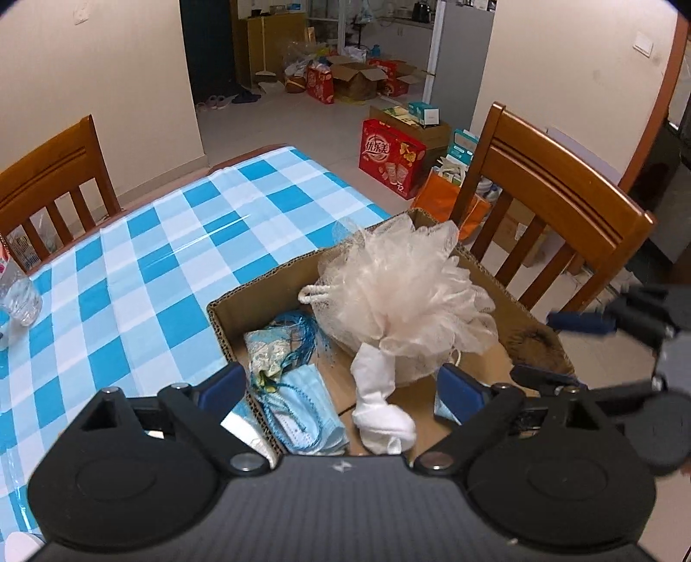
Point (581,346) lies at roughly 1169 mm from the camera.
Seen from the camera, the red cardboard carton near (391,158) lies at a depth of 1660 mm.
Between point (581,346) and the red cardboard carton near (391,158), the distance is 1383 mm.
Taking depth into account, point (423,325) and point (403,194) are 1631 mm apart.
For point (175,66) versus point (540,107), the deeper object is point (175,66).
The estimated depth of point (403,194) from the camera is 1735 mm.
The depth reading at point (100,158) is 577 mm.
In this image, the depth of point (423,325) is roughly 233 mm.
